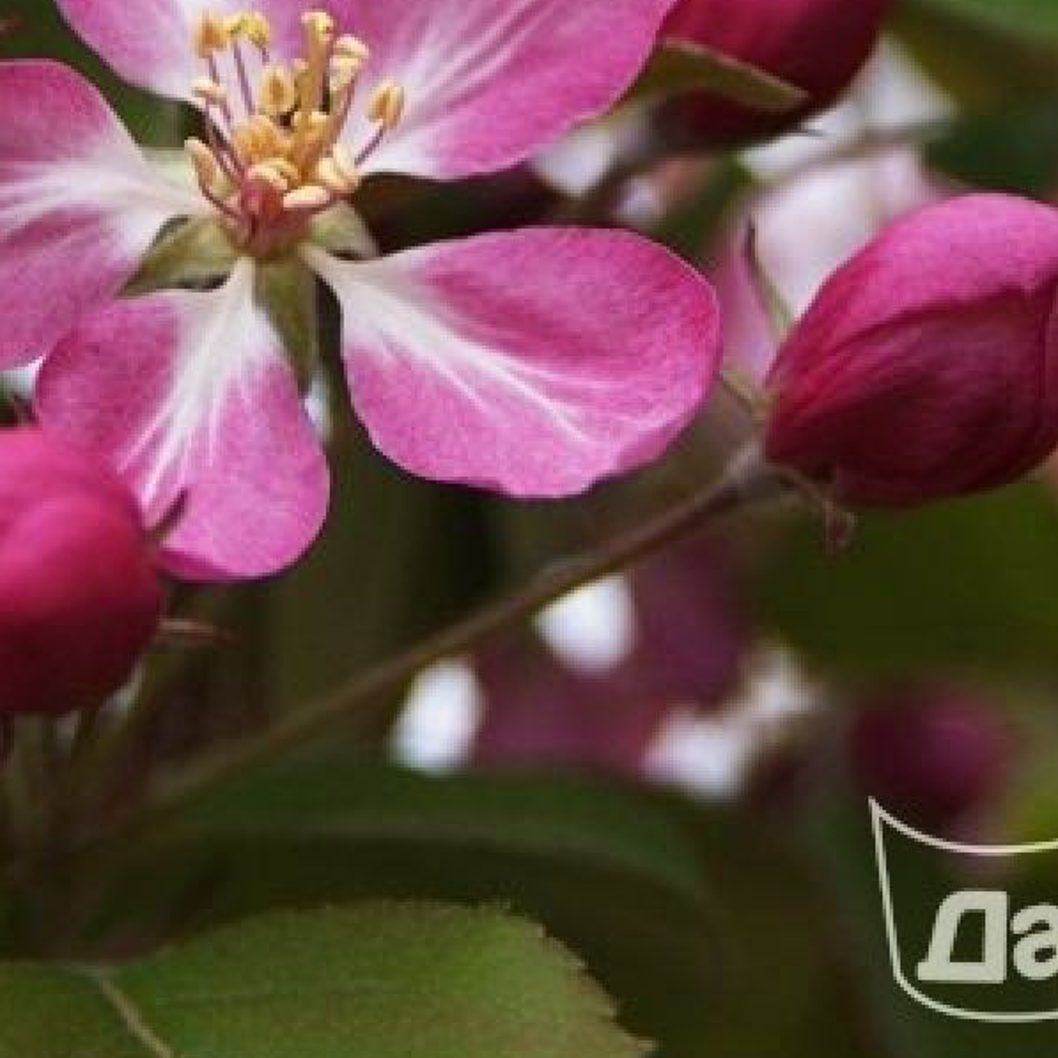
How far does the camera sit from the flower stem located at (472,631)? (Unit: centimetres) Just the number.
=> 21.0
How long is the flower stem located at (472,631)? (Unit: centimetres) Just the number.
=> 3.2
